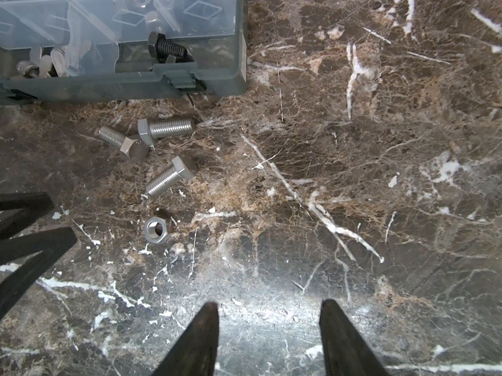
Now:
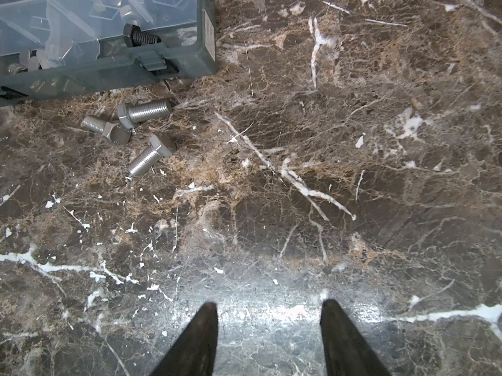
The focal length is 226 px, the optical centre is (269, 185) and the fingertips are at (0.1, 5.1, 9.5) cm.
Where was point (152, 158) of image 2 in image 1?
[172, 179]
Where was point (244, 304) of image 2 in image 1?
[262, 339]
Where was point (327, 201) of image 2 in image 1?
[355, 240]
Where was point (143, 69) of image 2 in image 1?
[170, 85]
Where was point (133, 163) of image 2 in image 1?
[151, 182]
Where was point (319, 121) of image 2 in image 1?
[352, 155]
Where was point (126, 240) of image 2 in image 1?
[138, 262]
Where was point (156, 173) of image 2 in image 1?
[174, 194]
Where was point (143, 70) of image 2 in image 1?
[169, 86]
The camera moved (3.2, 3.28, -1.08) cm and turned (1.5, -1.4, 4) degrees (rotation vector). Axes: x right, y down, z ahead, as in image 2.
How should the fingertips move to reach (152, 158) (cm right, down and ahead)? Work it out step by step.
Same point in image 1: (172, 179)
Lens distortion: small
With the camera's turn undone = (172, 179) rotated by (-1.5, 1.4, -4) degrees = (178, 191)
Shift in y = 191 − 158 = 33 px
Pixels from centre = 191 − 185 = 6 px
Depth = (focal length × move down − pixels from centre × move ahead) / shift = (226 × 3.28 − 6 × (-1.08)) / 33 = (741.28 − (-6.48)) / 33 = 747.76 / 33 = 22.7 cm
Right of the camera ≈ -11.9 cm
Down from the camera ≈ -2.5 cm
From the fingertips = (right, down, depth) − fingertips = (-11.9, -2.5, 22.7) − (0.1, 5.1, 9.5) = (-12.0, -7.6, 13.2) cm
Would closing now pinch that exact spot? no
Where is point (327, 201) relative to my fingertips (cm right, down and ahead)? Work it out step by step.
Same point in image 1: (355, 240)
Lens distortion: small
With the camera's turn undone = (355, 240) rotated by (-1.5, 1.4, -4) degrees = (366, 240)
Shift in x = 366 − 327 = 39 px
Pixels from centre = 366 − 269 = 97 px
Depth = (focal length × move right − pixels from centre × move ahead) / shift = (226 × 3.2 − 97 × (-1.08)) / 39 = (723.2 − (-104.76)) / 39 = 827.96 / 39 = 21.2 cm
Right of the camera = (x − centre x) × depth / focal length = (327 − 269) × 21.2 / 226 = 5.4 cm
Down from the camera = (y − centre y) × depth / focal length = (201 − 185) × 21.2 / 226 = 1.5 cm
From the fingertips = (right, down, depth) − fingertips = (5.4, 1.5, 21.2) − (0.1, 5.1, 9.5) = (5.3, -3.6, 11.7) cm
Would closing now pinch that exact spot? no
